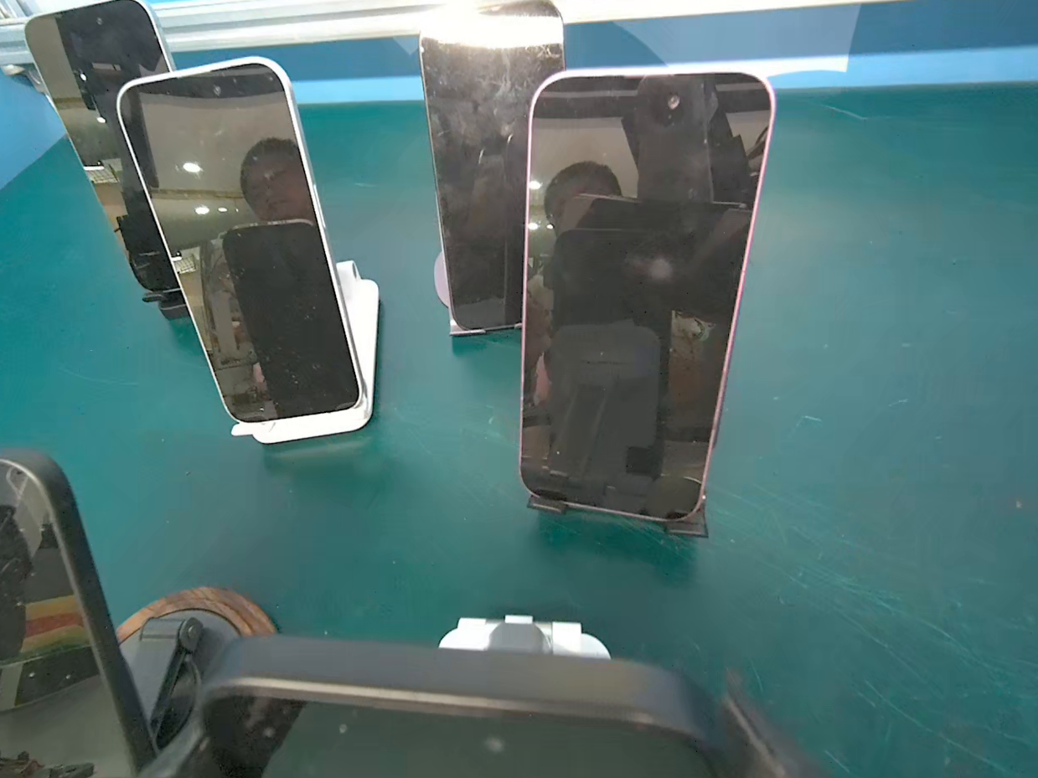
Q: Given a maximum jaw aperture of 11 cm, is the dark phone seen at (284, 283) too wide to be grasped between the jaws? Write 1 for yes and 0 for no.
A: 0
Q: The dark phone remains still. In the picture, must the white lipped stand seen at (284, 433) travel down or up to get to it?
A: up
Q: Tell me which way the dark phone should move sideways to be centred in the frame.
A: right
